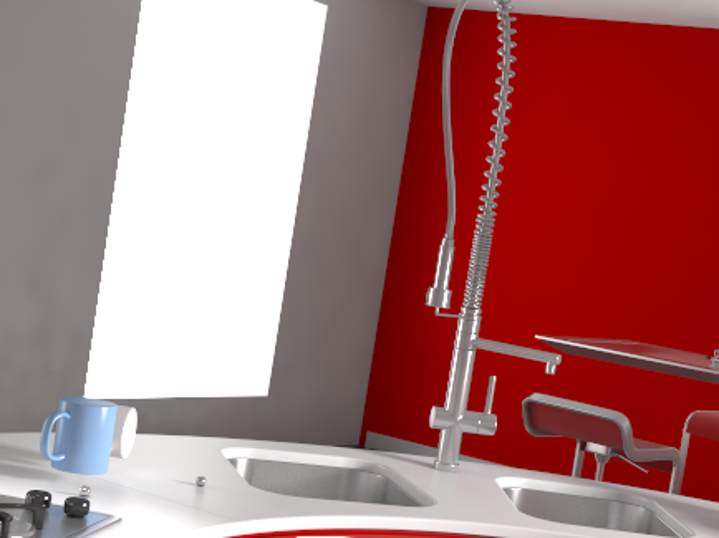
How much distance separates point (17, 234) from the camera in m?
6.51

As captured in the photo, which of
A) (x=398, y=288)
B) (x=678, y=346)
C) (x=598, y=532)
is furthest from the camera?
(x=398, y=288)

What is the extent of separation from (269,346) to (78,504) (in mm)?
6060

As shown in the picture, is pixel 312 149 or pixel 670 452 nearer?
pixel 670 452

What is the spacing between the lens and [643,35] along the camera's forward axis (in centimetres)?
780

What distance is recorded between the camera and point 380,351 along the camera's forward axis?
8680mm

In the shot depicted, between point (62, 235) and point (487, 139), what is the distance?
266 cm

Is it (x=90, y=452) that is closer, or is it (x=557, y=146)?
(x=90, y=452)

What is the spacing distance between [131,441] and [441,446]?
2.19 feet

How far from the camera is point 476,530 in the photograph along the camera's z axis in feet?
7.59

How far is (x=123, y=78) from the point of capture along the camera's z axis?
270 inches

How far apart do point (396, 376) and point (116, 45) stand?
274cm

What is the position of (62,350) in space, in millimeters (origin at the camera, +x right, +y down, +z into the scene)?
(-1318, 368, 6798)

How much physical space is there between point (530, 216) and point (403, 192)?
34.4 inches

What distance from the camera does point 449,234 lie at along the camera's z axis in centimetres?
268

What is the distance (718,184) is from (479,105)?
155 centimetres

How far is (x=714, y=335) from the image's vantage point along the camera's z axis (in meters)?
7.44

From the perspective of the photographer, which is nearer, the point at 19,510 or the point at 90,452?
the point at 19,510

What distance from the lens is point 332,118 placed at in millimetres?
8083

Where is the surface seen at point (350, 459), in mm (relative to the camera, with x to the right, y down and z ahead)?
(-16, 357, 2768)

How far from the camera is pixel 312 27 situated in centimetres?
797

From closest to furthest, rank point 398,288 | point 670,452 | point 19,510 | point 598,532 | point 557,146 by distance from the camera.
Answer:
point 19,510 → point 598,532 → point 670,452 → point 557,146 → point 398,288

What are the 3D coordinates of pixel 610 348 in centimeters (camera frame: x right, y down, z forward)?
(92, 29, 534)
